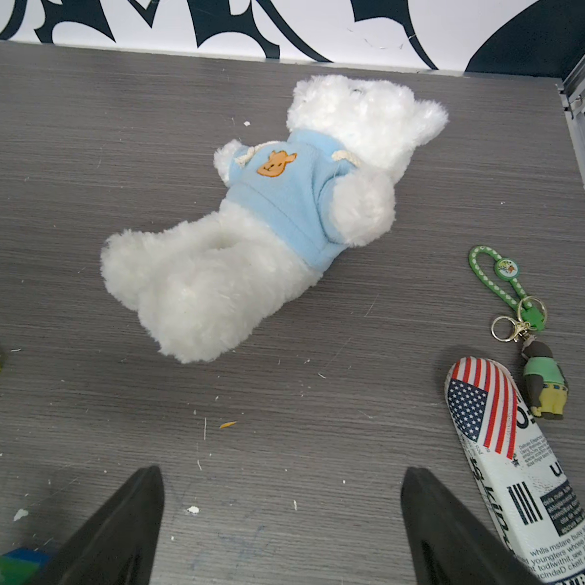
**How far away along the pointing direction is the flag-printed pouch at pixel (x=517, y=482) from the gripper fingertips? Round it.**
About 0.10 m, forward only.

**Align with the flag-printed pouch at pixel (x=517, y=482): left or right?**
I'd say right.

**Report the distance the keychain at pixel (x=507, y=284) lies ahead of the fingertips along the gripper's heading. Round it.**
0.24 m from the fingertips.

